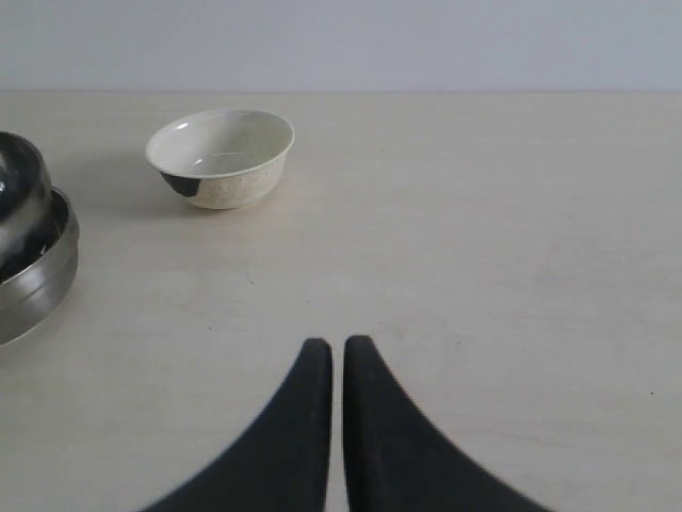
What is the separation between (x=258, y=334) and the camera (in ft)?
1.14

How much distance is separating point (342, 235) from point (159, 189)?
190mm

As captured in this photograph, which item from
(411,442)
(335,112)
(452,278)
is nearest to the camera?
(411,442)

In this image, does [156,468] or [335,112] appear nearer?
[156,468]

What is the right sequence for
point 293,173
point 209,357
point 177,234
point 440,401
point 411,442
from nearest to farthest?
point 411,442
point 440,401
point 209,357
point 177,234
point 293,173

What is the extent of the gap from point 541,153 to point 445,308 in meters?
0.24

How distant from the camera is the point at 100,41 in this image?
2.121ft

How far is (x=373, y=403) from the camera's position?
0.09 meters

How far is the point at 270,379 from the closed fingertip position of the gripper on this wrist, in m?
0.21

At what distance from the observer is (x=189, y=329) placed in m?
0.35

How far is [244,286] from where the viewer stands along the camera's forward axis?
385mm

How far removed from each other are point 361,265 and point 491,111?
11.94 inches

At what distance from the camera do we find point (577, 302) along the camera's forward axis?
358mm

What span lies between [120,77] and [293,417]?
69.1cm

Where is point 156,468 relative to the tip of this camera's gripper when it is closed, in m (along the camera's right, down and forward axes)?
(-0.095, 0.090, 0.157)

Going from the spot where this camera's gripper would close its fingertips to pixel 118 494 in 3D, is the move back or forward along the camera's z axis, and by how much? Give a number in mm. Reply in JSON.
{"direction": "forward", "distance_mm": 147}

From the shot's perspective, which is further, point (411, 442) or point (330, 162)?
point (330, 162)

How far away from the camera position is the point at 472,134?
21.95 inches

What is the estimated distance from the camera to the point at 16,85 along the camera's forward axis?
0.70 metres

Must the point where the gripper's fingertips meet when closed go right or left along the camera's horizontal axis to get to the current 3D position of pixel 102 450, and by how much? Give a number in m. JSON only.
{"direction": "left", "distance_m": 0.127}

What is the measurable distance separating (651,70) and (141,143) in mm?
580

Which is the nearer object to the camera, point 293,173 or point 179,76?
point 293,173

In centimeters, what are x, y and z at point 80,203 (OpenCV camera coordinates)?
(-23.7, -2.9, 48.4)

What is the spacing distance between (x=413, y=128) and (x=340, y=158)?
3.93 inches

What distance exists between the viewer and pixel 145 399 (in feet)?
1.02

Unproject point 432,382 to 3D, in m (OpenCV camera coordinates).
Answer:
(0.055, 0.087, 0.311)

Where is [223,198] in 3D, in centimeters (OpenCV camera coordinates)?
(-9.5, -3.0, 43.0)
